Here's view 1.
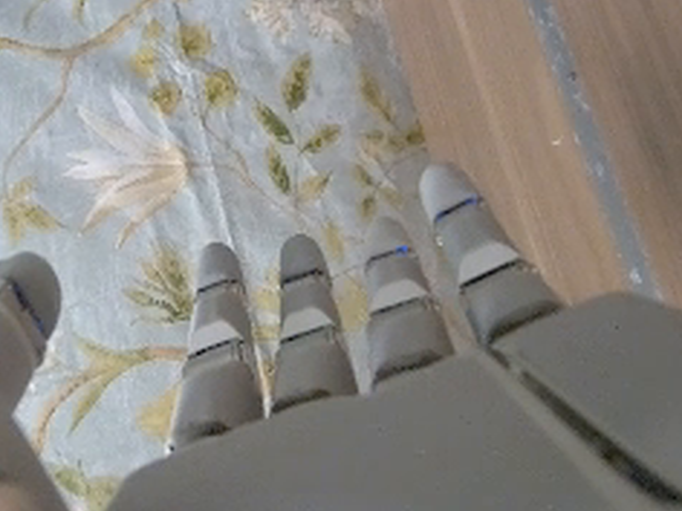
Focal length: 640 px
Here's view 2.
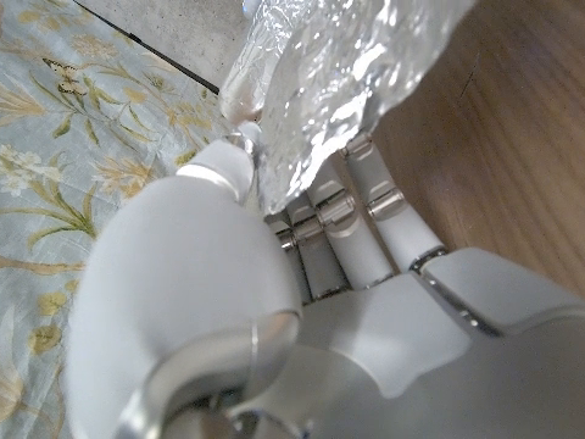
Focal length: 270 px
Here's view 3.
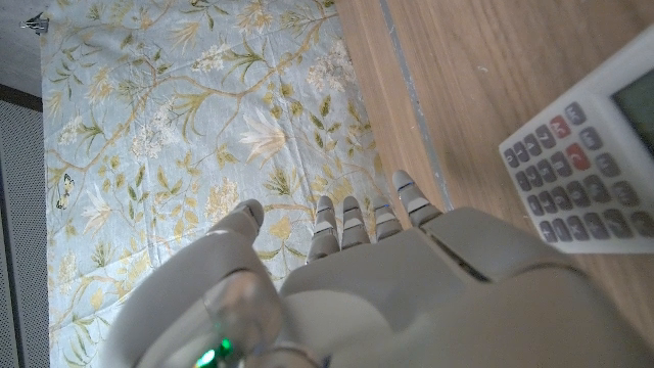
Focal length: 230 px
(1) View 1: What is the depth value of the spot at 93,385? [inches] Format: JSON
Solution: {"estimate_in": 17.2}
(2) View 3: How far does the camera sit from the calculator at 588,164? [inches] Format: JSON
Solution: {"estimate_in": 3.3}
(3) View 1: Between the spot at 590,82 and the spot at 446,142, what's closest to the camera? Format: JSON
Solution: {"estimate": "spot at 590,82"}
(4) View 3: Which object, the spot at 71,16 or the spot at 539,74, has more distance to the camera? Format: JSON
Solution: {"estimate": "spot at 71,16"}
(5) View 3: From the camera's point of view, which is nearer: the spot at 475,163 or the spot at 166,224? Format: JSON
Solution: {"estimate": "spot at 475,163"}
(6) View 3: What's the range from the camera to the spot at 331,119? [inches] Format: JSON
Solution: {"estimate_in": 19.4}
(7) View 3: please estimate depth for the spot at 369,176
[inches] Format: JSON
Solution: {"estimate_in": 18.7}
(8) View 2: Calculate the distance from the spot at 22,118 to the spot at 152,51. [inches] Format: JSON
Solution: {"estimate_in": 14.6}
